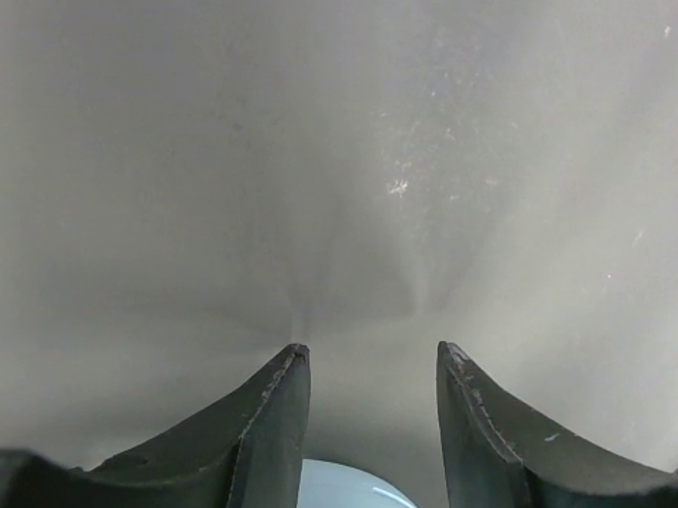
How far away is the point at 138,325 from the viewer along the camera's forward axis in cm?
14.5

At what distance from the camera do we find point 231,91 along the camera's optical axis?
12.1 centimetres

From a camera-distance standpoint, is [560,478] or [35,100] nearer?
[560,478]

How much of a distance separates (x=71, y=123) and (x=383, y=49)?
2.61 inches

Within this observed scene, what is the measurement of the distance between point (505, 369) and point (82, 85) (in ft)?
0.46

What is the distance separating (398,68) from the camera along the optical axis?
0.408ft

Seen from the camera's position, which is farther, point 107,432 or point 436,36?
point 107,432

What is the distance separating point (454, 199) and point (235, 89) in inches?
2.33

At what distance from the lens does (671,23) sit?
0.426ft

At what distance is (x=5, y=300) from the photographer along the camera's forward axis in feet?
0.44

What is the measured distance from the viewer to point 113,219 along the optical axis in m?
0.13

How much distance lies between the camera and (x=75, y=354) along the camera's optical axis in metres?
0.14

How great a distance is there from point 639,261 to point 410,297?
7.2 centimetres

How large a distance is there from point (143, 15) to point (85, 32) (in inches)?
0.45

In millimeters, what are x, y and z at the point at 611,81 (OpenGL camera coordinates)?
(66, 42, -134)

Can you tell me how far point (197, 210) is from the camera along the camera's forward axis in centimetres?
13.2

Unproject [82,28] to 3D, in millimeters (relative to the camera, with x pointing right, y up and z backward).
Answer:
(-48, 43, -110)

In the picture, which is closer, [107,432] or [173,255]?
[173,255]

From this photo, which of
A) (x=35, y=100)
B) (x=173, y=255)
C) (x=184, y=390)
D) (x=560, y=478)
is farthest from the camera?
(x=184, y=390)

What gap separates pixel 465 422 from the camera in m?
0.10

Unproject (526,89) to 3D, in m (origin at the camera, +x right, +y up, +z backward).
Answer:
(0.044, 0.038, -0.132)

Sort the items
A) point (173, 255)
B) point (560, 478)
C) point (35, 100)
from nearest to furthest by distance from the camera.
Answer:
point (560, 478)
point (35, 100)
point (173, 255)

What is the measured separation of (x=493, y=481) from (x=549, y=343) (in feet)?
0.35
